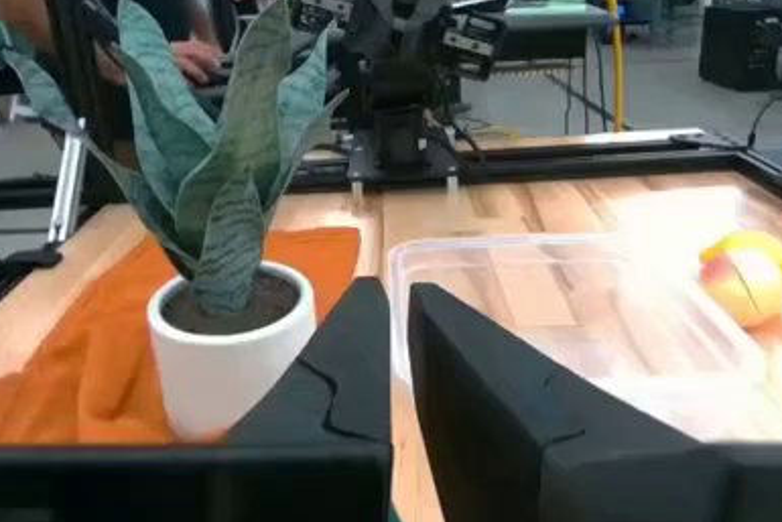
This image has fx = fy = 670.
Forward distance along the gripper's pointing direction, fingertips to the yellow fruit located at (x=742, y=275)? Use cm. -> approximately 28.5 centimetres
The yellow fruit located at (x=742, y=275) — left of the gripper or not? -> no
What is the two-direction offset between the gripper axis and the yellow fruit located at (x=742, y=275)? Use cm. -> right: 26.2 centimetres, then down: 14.1 centimetres
